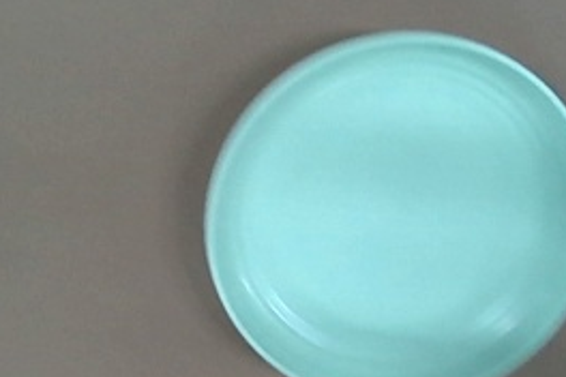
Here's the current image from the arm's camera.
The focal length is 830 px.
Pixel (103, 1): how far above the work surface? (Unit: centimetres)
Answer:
0.0 cm.
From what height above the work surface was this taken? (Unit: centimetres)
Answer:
42.0 cm.
